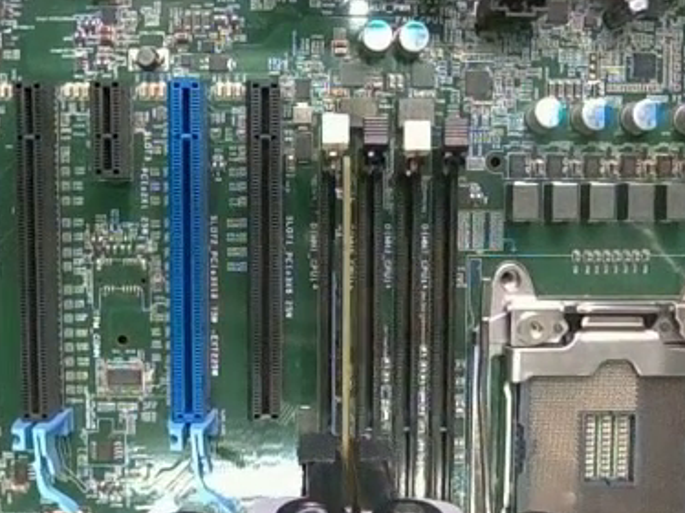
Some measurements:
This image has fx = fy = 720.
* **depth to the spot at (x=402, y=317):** 20 cm.
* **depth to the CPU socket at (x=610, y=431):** 21 cm.
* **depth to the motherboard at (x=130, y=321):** 20 cm.
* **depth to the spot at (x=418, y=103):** 19 cm.
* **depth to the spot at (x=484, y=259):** 20 cm.
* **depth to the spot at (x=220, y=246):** 20 cm.
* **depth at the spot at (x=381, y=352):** 20 cm.
